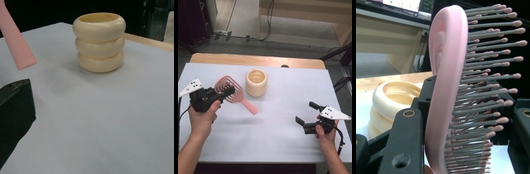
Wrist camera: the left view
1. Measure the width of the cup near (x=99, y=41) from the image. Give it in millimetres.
About 97 millimetres.
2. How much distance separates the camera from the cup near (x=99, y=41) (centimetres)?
About 28.4 centimetres.
